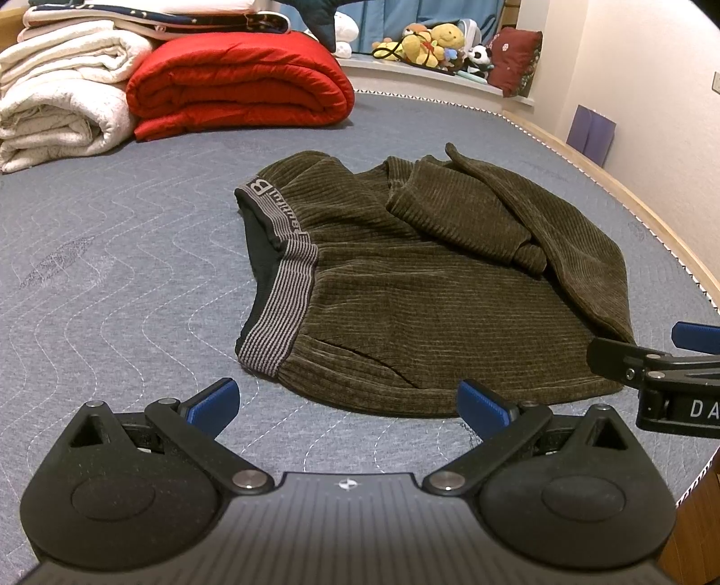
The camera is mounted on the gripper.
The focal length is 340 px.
Prompt: Does the camera see the surface at (102,358) from a shorter distance than the surface at (570,90)? (Y/N)
Response: Y

Prompt: Does the camera see the surface at (402,29) from a shorter distance than the surface at (68,221)? (Y/N)
Response: N

Prompt: Does the camera see the surface at (128,452) from a shorter distance than the surface at (266,31)? (Y/N)
Response: Y

Prompt: Depth estimate for the surface at (212,283), please. (in millimetres)
Response: 355

Prompt: How far from the surface at (266,31) is the surface at (402,29)? (in millimetres)
Response: 1229

Prompt: Estimate the true distance between the surface at (570,90) and the surface at (102,358). (in millimetres)
Response: 1946

Prompt: Estimate, in the real 3D scene, the distance from the surface at (68,221) to the surface at (212,283). (in millimetres)
Response: 362

